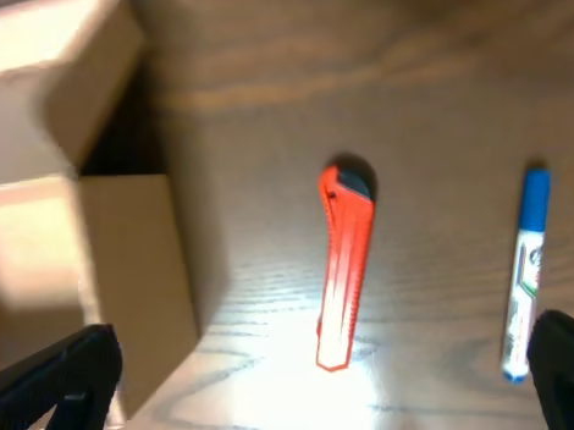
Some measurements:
Is it wrong to say the red box cutter seen at x=349, y=204 isn't to the left of the white marker seen at x=528, y=258? Answer in JSON.
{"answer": "yes"}
If you trim the photo inward from its left edge, which gets cut off first, the red box cutter seen at x=349, y=204 or the white marker seen at x=528, y=258? Answer in JSON.
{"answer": "the red box cutter"}
